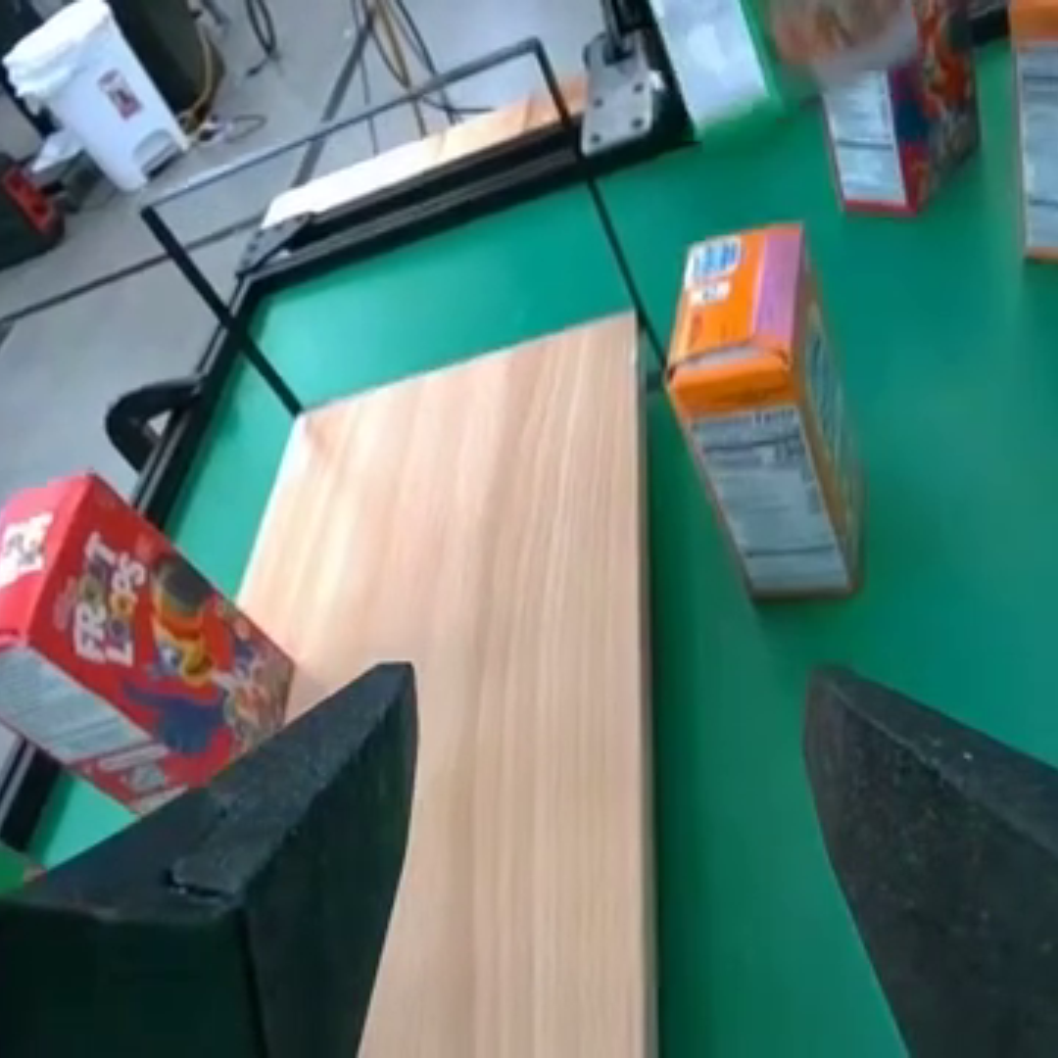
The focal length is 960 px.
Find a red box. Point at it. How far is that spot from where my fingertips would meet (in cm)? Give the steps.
Where the fingertips would meet: at (614, 705), depth ~ 11.0 cm
Red box: at (95, 648), depth ~ 29.8 cm
Ahead = object depth - fingertip depth = 29.8 - 11.0 = 18.8 cm
Right of the fingertips ~ -14.5 cm
Down from the fingertips ~ 1.5 cm
Straight-line distance = sqrt(ahead**2 + right**2 + down**2) = sqrt(18.8**2 + (-14.5)**2 + 1.5**2) = 23.8 cm
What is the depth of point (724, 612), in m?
0.385
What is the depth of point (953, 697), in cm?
32.5
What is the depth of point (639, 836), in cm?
29.0
